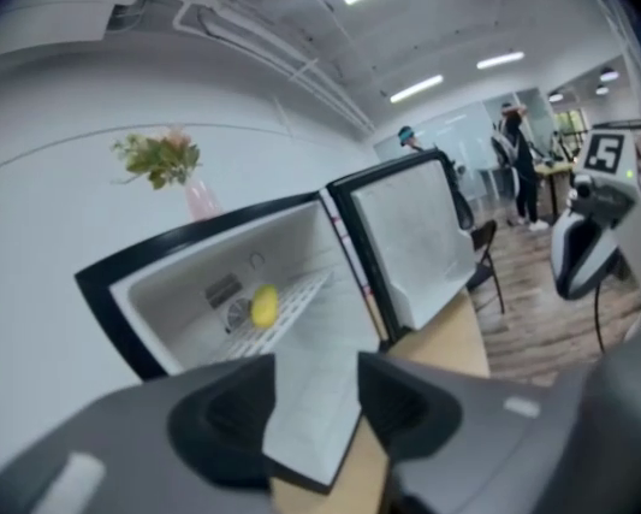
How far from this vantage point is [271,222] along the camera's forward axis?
0.27 m

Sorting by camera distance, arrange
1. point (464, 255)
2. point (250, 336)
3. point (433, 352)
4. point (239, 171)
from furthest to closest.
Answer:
point (239, 171) > point (464, 255) > point (433, 352) > point (250, 336)

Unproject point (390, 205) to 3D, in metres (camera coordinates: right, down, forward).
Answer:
(0.170, -0.127, 0.422)

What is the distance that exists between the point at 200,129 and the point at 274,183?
0.69 m

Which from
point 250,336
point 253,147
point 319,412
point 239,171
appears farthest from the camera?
point 253,147

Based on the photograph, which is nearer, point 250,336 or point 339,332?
point 250,336

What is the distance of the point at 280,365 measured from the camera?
418 mm

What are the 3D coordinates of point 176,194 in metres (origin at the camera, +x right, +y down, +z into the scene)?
(-0.743, -0.334, 0.764)

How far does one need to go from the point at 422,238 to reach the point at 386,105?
476.9 centimetres

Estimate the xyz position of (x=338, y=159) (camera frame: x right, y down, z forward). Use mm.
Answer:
(292, -1550, 2699)

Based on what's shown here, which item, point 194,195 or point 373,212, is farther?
point 373,212

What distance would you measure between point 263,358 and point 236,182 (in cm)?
127.6

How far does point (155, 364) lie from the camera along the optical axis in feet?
0.32

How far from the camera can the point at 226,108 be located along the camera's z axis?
1.18 metres

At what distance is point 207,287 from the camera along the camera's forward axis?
1.099 ft

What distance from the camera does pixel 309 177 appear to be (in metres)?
1.85

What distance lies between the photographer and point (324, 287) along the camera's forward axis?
0.47 m

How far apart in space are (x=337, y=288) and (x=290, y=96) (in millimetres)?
2984

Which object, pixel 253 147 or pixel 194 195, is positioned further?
pixel 253 147

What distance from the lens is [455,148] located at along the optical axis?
311.1cm

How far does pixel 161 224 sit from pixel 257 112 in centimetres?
152.5

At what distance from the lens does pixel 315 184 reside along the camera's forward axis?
190.6cm

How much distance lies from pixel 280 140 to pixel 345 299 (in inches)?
71.48
